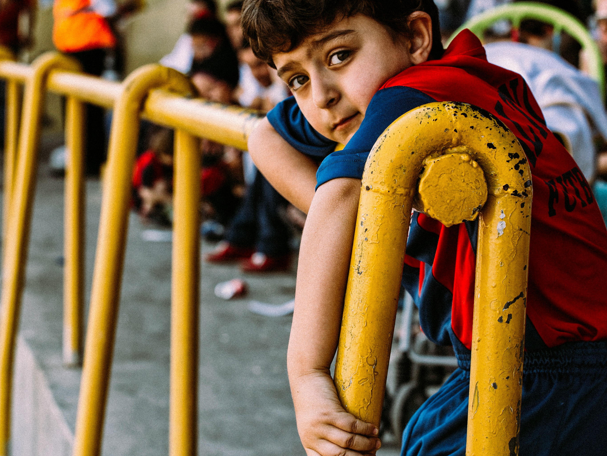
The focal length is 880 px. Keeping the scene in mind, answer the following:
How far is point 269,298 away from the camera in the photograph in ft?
12.2

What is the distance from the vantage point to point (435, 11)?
1249 millimetres

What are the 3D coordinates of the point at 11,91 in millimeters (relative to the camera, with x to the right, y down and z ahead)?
(-1149, -536, 3485)

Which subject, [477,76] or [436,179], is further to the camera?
[477,76]

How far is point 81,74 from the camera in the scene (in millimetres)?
2627

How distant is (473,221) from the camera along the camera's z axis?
36.5 inches

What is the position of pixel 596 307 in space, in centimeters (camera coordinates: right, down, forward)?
(37, 10, 109)

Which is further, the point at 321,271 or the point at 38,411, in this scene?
the point at 38,411

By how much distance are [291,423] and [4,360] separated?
94cm

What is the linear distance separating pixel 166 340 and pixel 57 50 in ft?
22.0

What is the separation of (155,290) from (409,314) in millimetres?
1545

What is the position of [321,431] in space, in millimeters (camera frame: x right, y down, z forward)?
(17, 197, 858)

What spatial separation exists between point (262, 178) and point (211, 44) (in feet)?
6.47

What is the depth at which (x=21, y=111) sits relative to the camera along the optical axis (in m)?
4.67

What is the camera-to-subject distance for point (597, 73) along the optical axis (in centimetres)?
303

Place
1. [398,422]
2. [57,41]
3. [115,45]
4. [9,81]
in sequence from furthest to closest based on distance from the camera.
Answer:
[115,45] > [57,41] > [9,81] > [398,422]

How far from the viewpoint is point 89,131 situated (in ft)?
23.2

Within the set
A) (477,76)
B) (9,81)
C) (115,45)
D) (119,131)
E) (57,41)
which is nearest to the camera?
(477,76)

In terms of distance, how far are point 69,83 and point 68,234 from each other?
56 centimetres

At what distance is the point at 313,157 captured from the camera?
1.35 m

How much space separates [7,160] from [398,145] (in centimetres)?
312

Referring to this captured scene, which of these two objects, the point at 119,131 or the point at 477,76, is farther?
the point at 119,131

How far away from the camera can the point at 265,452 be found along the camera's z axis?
2202mm
